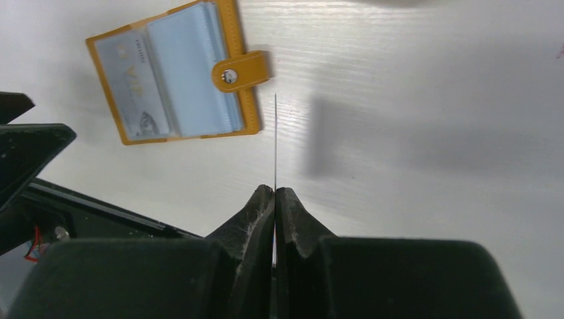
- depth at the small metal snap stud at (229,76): 19.6 centimetres.
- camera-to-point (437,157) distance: 18.6 centimetres.
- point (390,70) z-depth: 17.9 centimetres.
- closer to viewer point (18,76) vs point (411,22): Point (411,22).
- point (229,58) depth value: 20.9 centimetres.
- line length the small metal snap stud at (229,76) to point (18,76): 30.0 centimetres.
